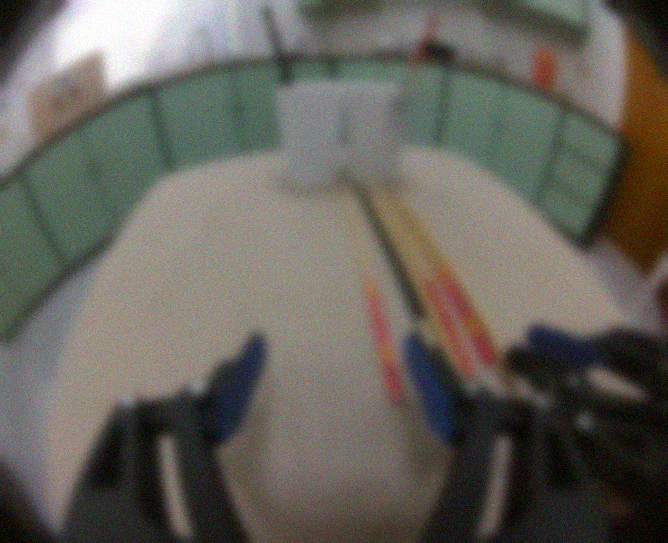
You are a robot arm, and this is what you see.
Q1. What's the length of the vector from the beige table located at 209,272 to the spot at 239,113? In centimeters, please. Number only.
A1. 155.1

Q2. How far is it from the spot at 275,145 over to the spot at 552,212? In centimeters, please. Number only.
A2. 189.6

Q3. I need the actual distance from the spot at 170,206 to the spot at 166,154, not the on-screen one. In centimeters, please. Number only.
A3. 125.6

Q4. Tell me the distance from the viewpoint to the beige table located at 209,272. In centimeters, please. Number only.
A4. 19.3

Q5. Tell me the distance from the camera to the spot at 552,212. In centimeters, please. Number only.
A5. 109.2

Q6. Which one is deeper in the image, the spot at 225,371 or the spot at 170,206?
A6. spot at 170,206

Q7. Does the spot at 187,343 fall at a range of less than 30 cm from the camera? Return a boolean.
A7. True

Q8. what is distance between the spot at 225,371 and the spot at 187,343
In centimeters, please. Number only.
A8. 8.8

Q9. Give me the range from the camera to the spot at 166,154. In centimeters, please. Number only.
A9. 110.6

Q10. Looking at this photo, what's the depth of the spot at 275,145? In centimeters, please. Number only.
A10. 163.5

